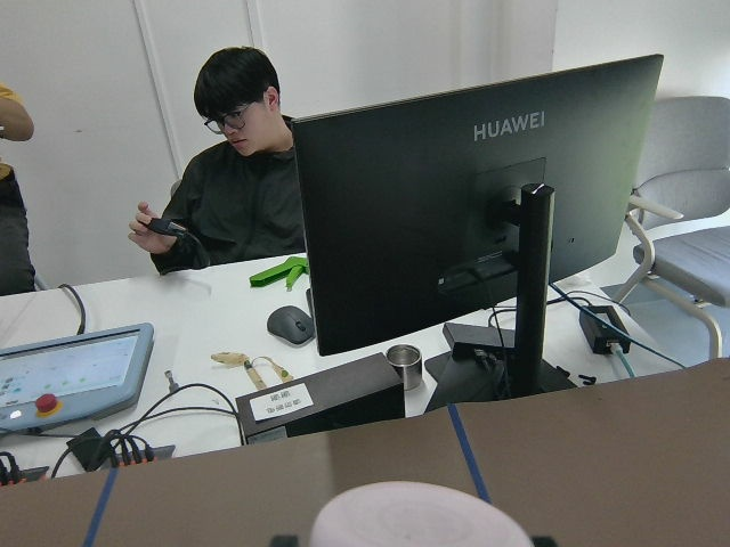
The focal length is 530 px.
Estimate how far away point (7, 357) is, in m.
0.94
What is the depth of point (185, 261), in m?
1.23
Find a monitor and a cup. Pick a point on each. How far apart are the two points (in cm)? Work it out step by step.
Monitor: at (414, 182), depth: about 61.8 cm
Cup: at (402, 356), depth: about 82.1 cm
Difference in the image plane: about 23.6 cm
Depth difference = 82.1 - 61.8 = 20.3 cm
Total distance = sqrt(difference in the image plane^2 + depth difference^2) = sqrt(23.6^2 + 20.3^2) = 31.1 cm
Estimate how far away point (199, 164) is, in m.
1.45
